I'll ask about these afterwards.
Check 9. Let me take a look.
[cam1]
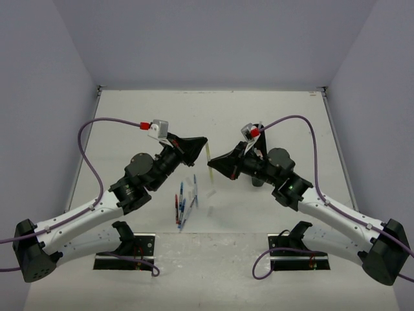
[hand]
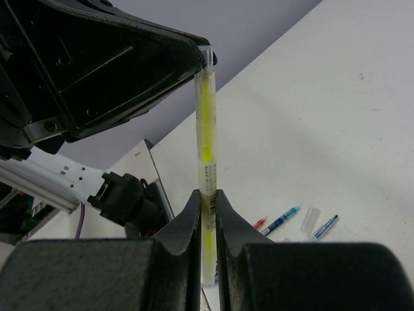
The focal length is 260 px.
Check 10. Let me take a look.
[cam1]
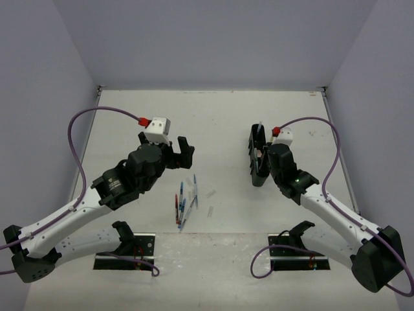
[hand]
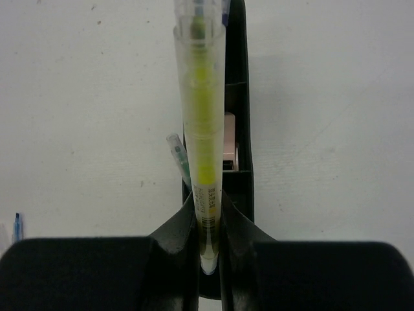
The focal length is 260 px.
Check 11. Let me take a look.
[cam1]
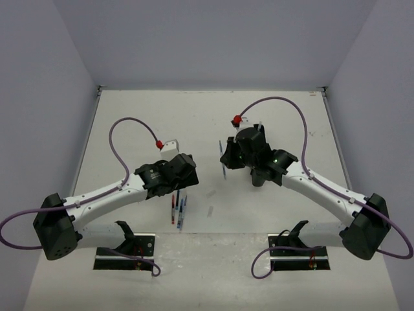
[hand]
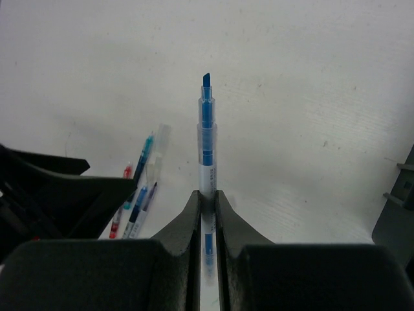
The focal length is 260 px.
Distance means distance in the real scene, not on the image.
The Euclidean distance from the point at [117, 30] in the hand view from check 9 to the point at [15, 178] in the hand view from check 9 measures 70.6 cm.
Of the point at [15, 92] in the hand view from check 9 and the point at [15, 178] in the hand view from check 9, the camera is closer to the point at [15, 92] in the hand view from check 9.
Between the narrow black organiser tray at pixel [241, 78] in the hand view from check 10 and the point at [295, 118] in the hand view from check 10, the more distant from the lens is the point at [295, 118] in the hand view from check 10.
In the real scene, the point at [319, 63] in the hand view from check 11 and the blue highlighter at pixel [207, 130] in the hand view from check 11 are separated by 21.8 cm, point to point.
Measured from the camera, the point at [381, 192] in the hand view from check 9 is 34.8 cm away.
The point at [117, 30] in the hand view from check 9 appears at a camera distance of 11.8 cm.
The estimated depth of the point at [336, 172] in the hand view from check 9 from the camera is 39.9 cm.
